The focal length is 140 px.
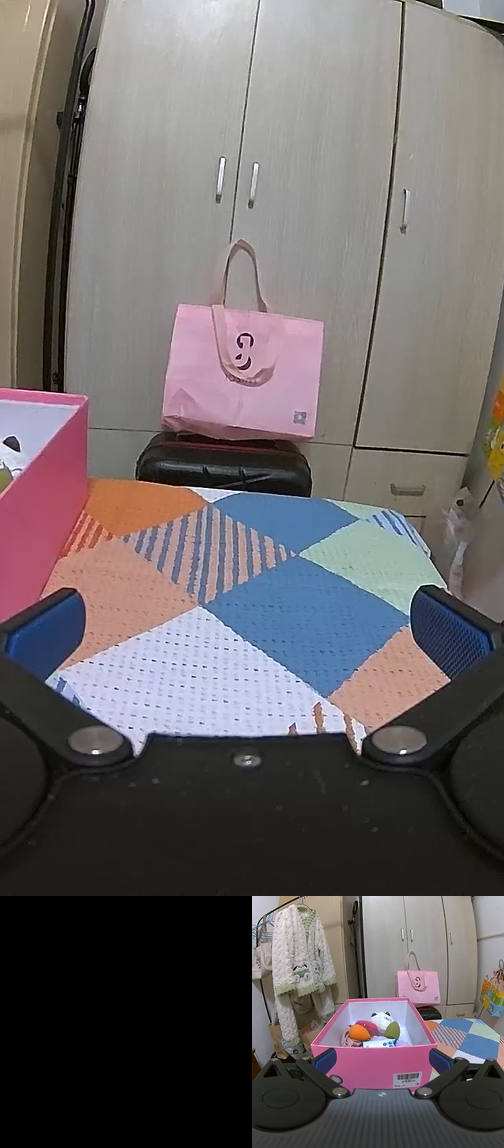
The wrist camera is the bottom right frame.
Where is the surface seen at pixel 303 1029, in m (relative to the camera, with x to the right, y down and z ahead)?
(-0.619, 0.067, 1.103)

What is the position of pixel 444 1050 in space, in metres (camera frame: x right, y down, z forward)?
(0.184, 0.081, 0.366)

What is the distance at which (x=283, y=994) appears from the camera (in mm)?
713

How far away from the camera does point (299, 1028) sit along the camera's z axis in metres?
1.285

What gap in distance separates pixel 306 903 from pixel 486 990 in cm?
176.7

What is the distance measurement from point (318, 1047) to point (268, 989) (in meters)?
1.321

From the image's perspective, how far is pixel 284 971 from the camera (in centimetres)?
64.4

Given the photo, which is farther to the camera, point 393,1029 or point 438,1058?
point 393,1029

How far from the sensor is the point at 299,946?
722 millimetres

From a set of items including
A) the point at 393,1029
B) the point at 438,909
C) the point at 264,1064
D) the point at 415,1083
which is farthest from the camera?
the point at 264,1064

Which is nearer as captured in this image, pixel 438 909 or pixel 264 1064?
pixel 438 909

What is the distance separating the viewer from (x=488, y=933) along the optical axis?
0.798 meters

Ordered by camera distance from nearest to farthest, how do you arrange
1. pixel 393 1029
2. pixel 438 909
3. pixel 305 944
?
pixel 393 1029, pixel 305 944, pixel 438 909

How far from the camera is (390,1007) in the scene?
47.1 cm

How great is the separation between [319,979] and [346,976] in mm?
279

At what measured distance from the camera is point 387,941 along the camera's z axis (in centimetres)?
98.3

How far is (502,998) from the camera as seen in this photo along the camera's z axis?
2.364ft

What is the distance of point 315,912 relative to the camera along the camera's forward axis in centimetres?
79.3

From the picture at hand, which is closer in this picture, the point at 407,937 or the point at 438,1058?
the point at 438,1058

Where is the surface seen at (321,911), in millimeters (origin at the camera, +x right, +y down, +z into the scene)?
(-512, -974, 938)

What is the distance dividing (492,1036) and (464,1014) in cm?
97.6

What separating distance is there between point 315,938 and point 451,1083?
45.56 inches

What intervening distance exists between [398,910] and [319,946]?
67.2 cm
